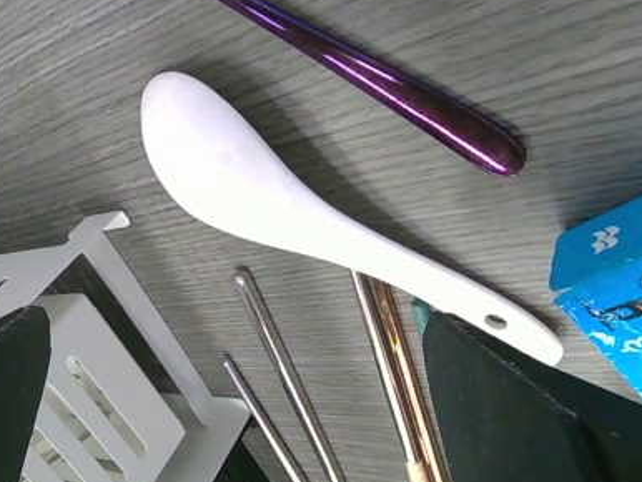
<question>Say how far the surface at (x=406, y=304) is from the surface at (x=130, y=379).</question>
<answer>~10.7 cm</answer>
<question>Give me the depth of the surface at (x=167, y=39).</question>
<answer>~17.4 cm</answer>
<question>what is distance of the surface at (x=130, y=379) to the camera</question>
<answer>~23.6 cm</answer>
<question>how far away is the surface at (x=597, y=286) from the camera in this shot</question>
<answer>~14.4 cm</answer>
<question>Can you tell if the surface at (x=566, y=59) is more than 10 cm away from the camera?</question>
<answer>yes</answer>
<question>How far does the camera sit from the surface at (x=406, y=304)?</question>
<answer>~20.3 cm</answer>
